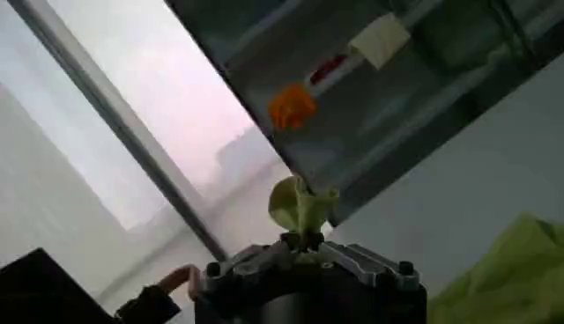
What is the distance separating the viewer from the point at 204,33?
1.59 m

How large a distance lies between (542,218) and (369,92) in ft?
4.30

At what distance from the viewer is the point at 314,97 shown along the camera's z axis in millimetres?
1172

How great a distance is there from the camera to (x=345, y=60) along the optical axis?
4.142 ft

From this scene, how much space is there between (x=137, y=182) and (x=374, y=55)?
59.61 inches

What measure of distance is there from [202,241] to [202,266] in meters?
0.18

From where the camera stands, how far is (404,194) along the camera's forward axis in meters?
0.58

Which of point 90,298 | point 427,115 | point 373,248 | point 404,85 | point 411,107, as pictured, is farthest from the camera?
point 404,85

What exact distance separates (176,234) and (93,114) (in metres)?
0.88

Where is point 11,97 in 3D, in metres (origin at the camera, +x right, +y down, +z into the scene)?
(-1.604, -0.404, 1.706)

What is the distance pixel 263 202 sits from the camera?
5.845 ft

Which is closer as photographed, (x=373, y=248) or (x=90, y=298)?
(x=373, y=248)

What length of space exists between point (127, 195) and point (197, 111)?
0.69 metres

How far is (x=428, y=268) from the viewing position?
0.37 metres

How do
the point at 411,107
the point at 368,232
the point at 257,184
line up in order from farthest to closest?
the point at 257,184 > the point at 411,107 > the point at 368,232

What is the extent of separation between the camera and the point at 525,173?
399 millimetres

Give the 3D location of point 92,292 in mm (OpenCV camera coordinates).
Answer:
(-1231, 820, 1858)

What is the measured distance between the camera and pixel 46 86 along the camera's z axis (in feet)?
5.60

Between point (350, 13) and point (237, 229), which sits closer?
point (350, 13)

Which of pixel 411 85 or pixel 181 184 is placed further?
pixel 181 184

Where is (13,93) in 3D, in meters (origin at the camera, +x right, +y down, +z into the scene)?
(-1.588, -0.424, 1.705)

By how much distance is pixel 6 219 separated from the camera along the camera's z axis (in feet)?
5.86

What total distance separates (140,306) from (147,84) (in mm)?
1245
